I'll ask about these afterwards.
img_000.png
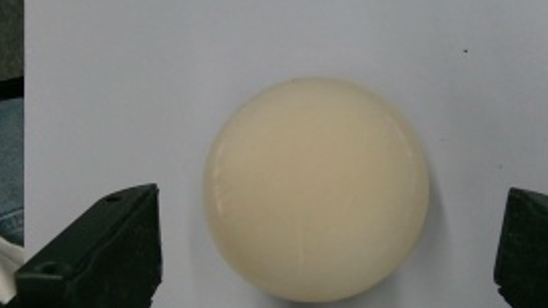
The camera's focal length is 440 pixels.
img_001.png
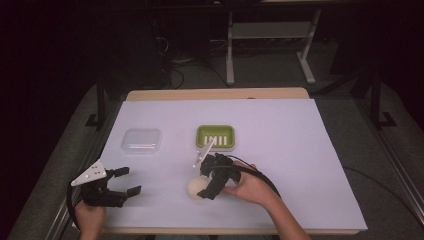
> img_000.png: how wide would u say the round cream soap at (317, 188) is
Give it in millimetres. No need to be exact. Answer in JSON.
{"value_mm": 62}
